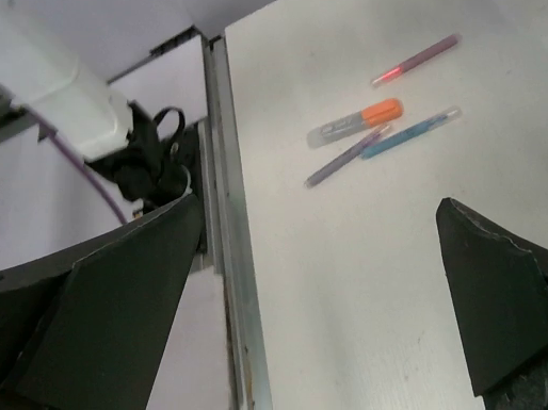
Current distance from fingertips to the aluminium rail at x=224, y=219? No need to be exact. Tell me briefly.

Estimated at 16 in.

